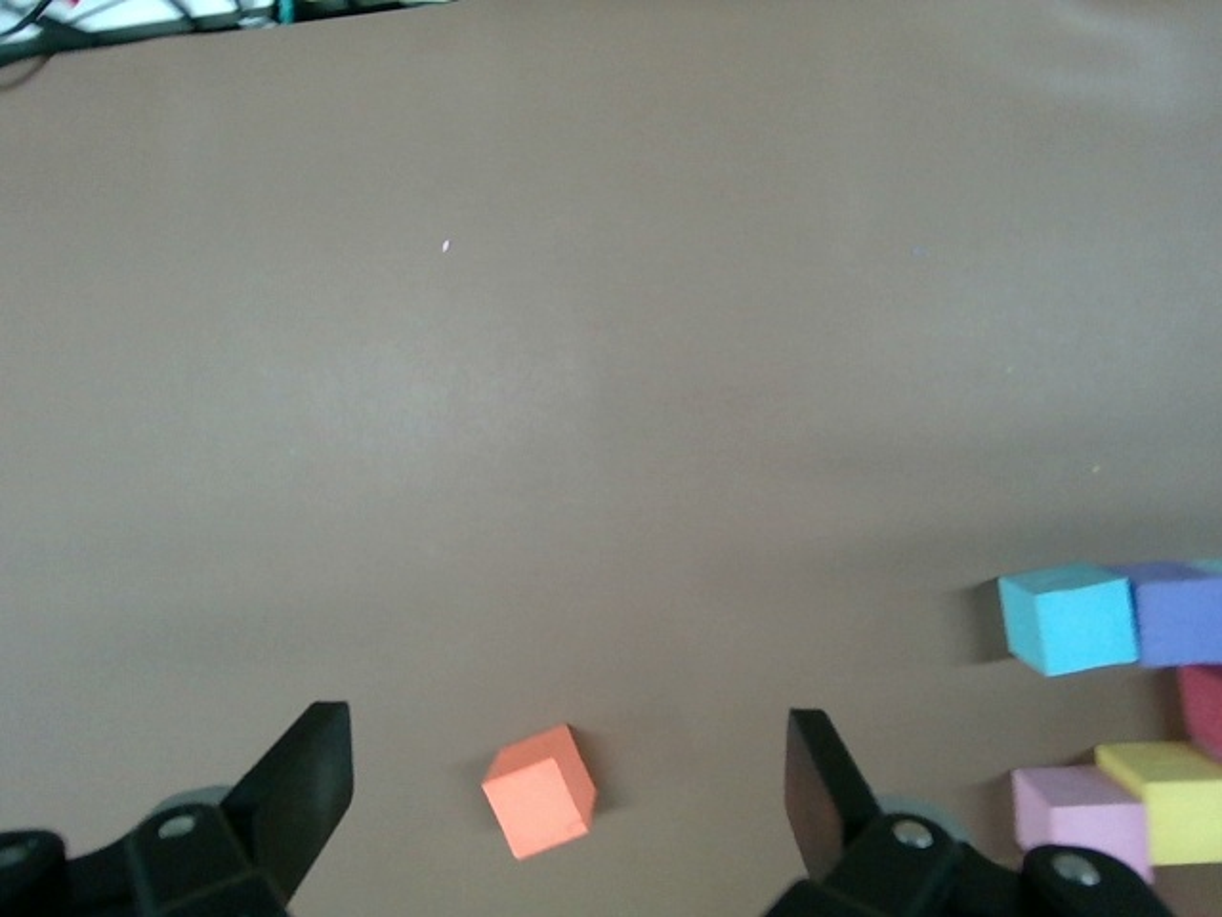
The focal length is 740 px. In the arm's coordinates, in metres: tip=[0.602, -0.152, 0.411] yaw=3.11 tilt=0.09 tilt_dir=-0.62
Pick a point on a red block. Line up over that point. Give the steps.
Red block: pixel (541, 791)
Spot straight below the gripper: (646, 526)
Offset right in the picture ≈ -0.079 m
Offset up in the picture ≈ -0.188 m
Picture right, in the arm's axes = (cos(yaw), sin(yaw)) = (cos(3.11), sin(3.11)) = (-1.000, 0.032)
Picture up, in the arm's axes = (-sin(yaw), cos(yaw)) = (-0.032, -1.000)
Move = offset right * picture right + offset up * picture up = -0.079 * (-1.000, 0.032) + (-0.188) * (-0.032, -1.000) = (0.085, 0.185) m
New position = tip + move = (0.602, -0.152) + (0.085, 0.185) = (0.687, 0.033) m
Length of the move = sqrt(0.085^2 + 0.185^2) = 0.204 m
Lined up before the move (within 0.02 m)? 0.204 >= 0.02, so no
